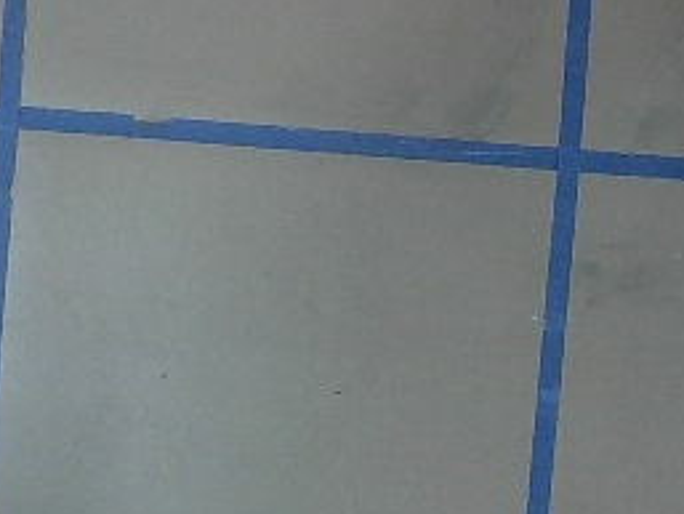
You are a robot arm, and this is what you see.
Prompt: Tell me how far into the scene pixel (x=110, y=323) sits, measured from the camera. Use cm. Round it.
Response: 54 centimetres.

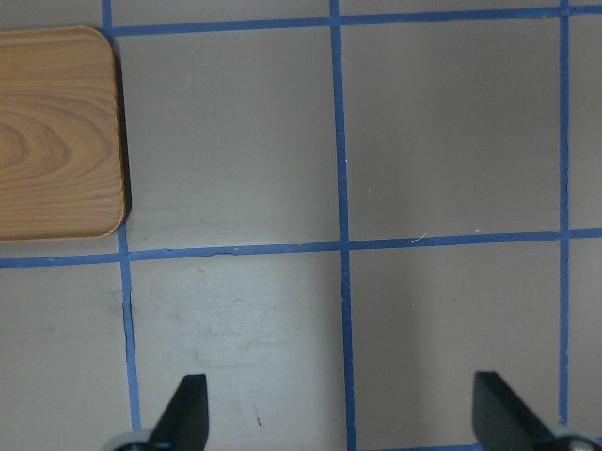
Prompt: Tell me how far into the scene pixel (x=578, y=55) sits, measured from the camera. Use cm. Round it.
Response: 46 centimetres.

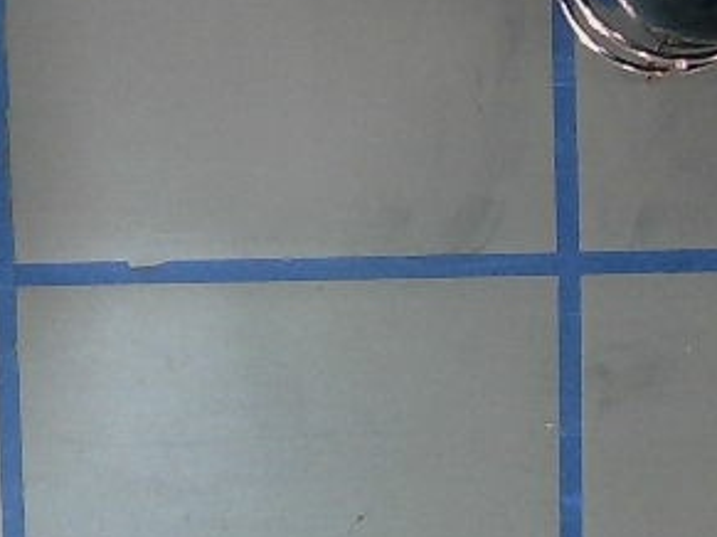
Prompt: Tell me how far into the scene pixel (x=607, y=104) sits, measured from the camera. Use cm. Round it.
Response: 47 centimetres.

